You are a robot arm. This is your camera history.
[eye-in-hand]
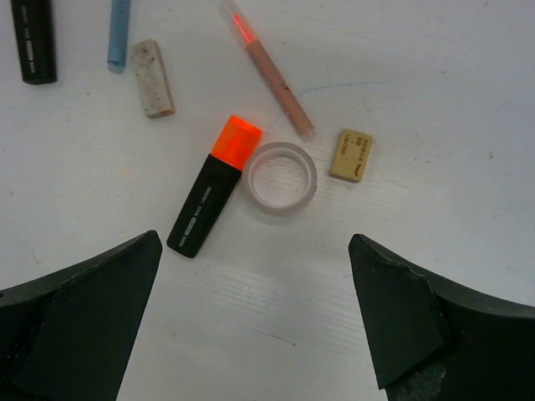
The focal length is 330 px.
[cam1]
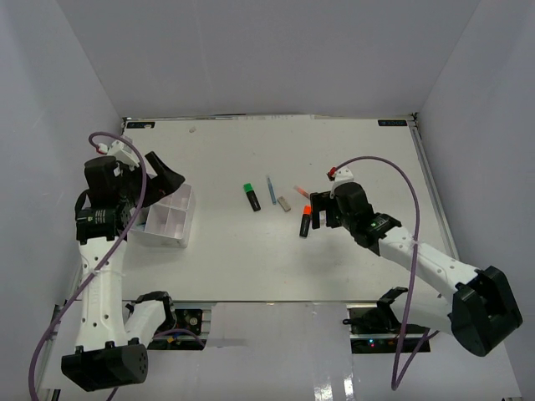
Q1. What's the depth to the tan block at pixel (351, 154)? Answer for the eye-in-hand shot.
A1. ~222 millimeters

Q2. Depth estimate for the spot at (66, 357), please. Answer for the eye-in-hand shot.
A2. ~80 millimeters

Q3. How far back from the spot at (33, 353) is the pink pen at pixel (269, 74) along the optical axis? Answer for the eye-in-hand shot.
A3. ~163 millimeters

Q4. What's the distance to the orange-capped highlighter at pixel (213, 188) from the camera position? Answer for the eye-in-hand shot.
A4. ~228 millimeters

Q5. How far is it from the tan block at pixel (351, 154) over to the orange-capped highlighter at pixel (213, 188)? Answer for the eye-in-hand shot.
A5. ~97 millimeters

